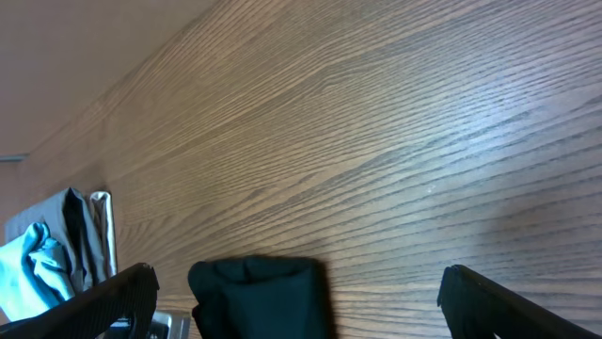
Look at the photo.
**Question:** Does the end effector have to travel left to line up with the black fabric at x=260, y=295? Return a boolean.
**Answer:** True

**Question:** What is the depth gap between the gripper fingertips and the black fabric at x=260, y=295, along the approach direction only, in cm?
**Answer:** 18.3 cm from the fingertips.

